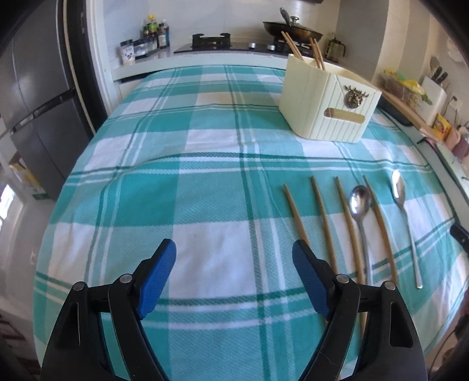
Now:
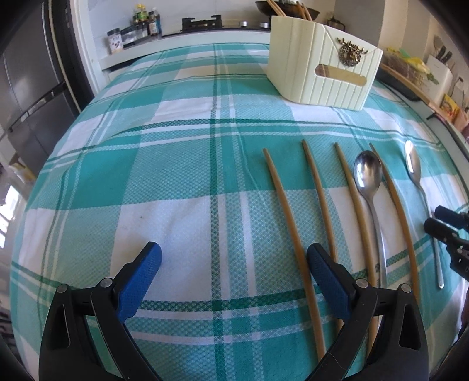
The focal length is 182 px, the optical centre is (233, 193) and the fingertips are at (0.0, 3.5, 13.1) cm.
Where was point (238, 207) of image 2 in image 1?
[269, 229]
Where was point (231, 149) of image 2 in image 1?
[259, 182]
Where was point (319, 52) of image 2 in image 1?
[329, 98]
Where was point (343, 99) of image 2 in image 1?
[344, 135]
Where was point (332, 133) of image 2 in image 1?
[334, 168]
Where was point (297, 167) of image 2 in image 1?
[308, 198]
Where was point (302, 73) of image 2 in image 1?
[313, 115]
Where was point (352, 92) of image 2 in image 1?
[351, 129]
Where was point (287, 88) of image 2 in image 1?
[299, 126]
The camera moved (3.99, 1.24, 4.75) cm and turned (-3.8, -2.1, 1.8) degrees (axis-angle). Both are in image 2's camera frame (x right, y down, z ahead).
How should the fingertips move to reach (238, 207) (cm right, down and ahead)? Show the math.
Same point in image 1: (269, 229)
Lens distortion: small
With the camera's turn undone = (269, 229) rotated by (3.8, 2.1, -1.8) degrees = (276, 216)
Shift in x = 276 - 238 = 38 px
Pixels from centre = 276 - 233 = 43 px
Depth = (focal length · move right - pixels from centre · move ahead) / shift = (182 · 3.99 - 43 · 4.75) / 38 = (726.18 - 204.25) / 38 = 521.93 / 38 = 13.7 cm
Right of the camera = (x - centre x) · depth / focal length = (238 - 233) · 13.7 / 182 = 0.4 cm
Down from the camera = (y - centre y) · depth / focal length = (207 - 193) · 13.7 / 182 = 1.1 cm
Offset = (right, down, depth) - fingertips = (0.4, 1.1, 13.7) - (0.0, 3.5, 13.1) = (0.4, -2.4, 0.6) cm
Between the fingers? no
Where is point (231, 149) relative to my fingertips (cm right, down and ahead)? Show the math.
Same point in image 1: (259, 182)
Lens distortion: small
With the camera's turn undone = (259, 182) rotated by (3.8, 2.1, -1.8) degrees = (265, 169)
Shift in x = 265 - 231 = 34 px
Pixels from centre = 265 - 233 = 32 px
Depth = (focal length · move right - pixels from centre · move ahead) / shift = (182 · 3.99 - 32 · 4.75) / 34 = (726.18 - 152) / 34 = 574.18 / 34 = 16.9 cm
Right of the camera = (x - centre x) · depth / focal length = (231 - 233) · 16.9 / 182 = -0.2 cm
Down from the camera = (y - centre y) · depth / focal length = (149 - 193) · 16.9 / 182 = -4.1 cm
Offset = (right, down, depth) - fingertips = (-0.2, -4.1, 16.9) - (0.0, 3.5, 13.1) = (-0.2, -7.6, 3.8) cm
Between the fingers? no
